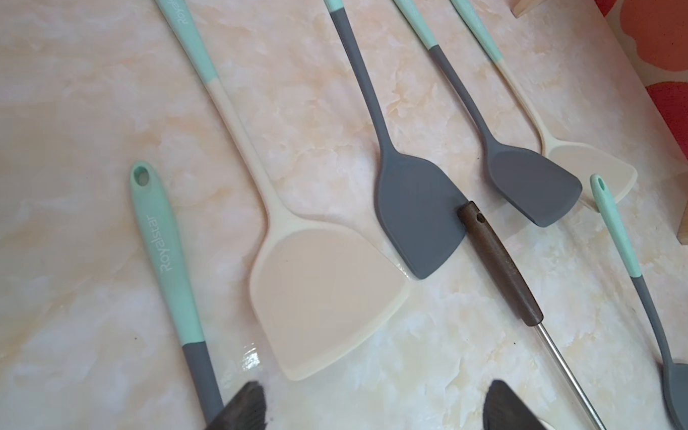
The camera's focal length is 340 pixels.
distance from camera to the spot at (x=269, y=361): 22.6 centimetres
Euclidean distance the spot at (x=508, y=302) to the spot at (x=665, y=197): 37.0 centimetres
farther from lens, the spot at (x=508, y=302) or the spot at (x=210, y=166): the spot at (x=508, y=302)
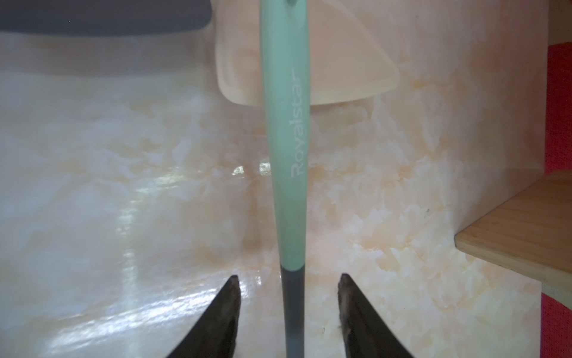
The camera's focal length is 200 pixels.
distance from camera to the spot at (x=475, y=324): 21.7 centimetres
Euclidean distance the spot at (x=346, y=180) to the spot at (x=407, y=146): 6.8 centimetres
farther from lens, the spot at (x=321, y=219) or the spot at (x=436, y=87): the spot at (x=436, y=87)
